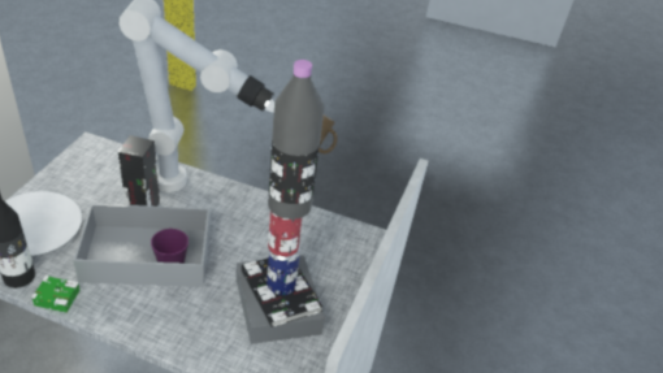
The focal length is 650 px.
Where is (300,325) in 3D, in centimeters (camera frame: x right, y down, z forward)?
(-6.7, 30.6, 141.7)

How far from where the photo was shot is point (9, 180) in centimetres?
205.9

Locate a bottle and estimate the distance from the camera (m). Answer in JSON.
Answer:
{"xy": [7, 237], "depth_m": 1.354}

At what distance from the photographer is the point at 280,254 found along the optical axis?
1346 millimetres

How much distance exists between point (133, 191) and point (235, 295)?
389mm

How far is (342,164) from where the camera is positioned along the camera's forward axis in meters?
2.984

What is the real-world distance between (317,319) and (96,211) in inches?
25.14

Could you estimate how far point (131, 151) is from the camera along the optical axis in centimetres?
156.3

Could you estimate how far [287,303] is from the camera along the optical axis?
1419 mm

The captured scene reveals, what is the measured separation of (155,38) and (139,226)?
0.476 meters

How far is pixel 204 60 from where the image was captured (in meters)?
1.567

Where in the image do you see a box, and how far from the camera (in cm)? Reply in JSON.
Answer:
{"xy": [56, 294], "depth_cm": 141.6}

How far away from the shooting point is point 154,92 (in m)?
1.595

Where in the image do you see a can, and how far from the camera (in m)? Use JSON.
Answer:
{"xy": [282, 273], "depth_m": 1.384}

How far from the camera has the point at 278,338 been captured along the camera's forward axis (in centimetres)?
142.7

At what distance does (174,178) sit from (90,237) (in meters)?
0.296

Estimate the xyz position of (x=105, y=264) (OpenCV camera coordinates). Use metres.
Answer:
(-0.521, 0.179, 1.456)
